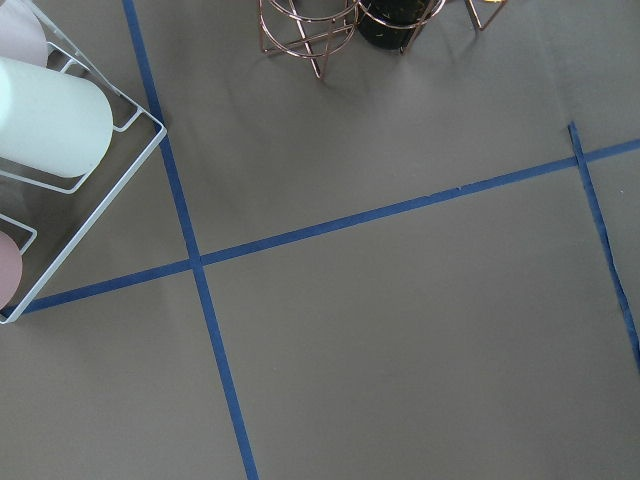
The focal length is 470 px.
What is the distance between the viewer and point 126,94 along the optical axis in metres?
0.438

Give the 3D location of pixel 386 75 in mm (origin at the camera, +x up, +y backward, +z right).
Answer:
(166, -462, 66)

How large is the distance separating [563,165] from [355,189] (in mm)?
216

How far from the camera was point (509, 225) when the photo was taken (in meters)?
0.465

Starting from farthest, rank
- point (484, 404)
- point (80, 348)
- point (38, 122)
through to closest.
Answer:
point (484, 404), point (80, 348), point (38, 122)

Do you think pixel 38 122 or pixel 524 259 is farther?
pixel 524 259

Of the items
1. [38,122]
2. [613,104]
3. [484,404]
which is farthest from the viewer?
[613,104]

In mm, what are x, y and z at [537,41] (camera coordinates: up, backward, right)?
(208, -479, 224)

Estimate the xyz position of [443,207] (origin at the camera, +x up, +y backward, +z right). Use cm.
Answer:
(3.5, -46.0, 12.1)

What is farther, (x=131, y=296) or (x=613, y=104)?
(x=613, y=104)

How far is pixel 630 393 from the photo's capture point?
0.466 metres

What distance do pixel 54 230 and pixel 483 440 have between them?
0.449m

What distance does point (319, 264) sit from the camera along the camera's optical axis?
0.445m

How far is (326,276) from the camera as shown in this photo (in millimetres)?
445

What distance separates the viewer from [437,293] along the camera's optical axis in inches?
17.87

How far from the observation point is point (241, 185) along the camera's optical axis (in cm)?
44.3

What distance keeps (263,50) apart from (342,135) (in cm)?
11.1

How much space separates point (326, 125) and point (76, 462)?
385 mm

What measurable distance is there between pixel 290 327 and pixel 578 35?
42.3cm

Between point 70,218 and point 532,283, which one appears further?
point 532,283

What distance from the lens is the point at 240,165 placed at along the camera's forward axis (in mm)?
444

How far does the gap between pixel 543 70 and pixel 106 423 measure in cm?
54.6

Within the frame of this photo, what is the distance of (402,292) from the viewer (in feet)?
1.479
